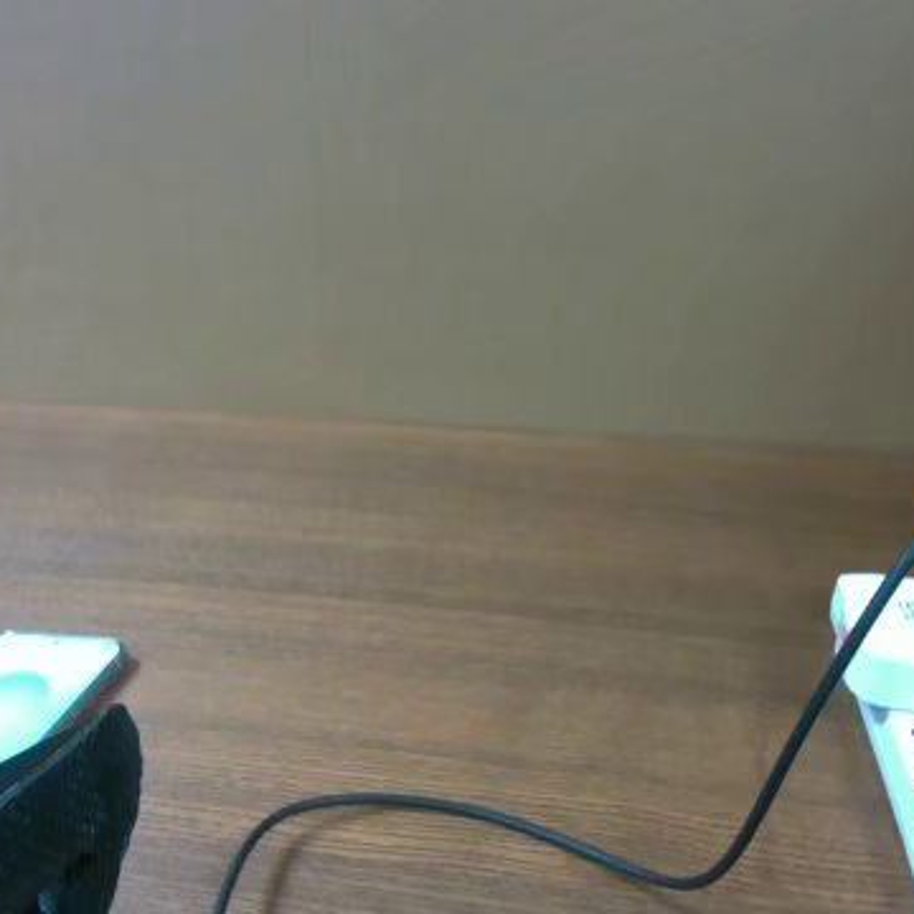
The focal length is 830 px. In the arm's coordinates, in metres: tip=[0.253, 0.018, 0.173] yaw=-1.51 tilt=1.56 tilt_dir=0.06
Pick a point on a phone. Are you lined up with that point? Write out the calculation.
Phone: at (1, 702)
Going straight down, the gripper lands: below the image
Offset right in the image ≈ -0.224 m
Offset up in the image ≈ 0.198 m
Image right, in the arm's axes = (cos(yaw), sin(yaw)) = (cos(-1.51), sin(-1.51)) = (0.061, -0.998)
Image up, in the arm's axes = (-sin(yaw), cos(yaw)) = (0.998, 0.061)
Move = offset right · image right + offset up · image up = -0.224 · (0.061, -0.998) + 0.198 · (0.998, 0.061) = (0.184, 0.236) m
Target = tip + move = (0.253, 0.018) + (0.184, 0.236) = (0.437, 0.254) m
Distance to move = √(0.184² + 0.236²) = 0.299 m
Lined up (within 0.02 m)? 0.299 ≥ 0.02, so no
